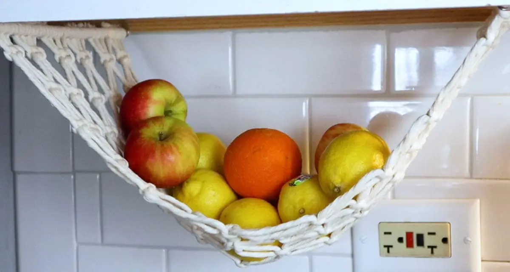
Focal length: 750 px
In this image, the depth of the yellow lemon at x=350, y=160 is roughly 703 millimetres.
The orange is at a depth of 755 millimetres.
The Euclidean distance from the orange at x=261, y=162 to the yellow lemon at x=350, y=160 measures 98 millimetres.
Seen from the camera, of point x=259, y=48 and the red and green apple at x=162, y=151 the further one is point x=259, y=48.
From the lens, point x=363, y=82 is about 877 millimetres away.
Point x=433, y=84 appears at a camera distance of 866 millimetres.
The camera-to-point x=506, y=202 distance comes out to 854 millimetres.
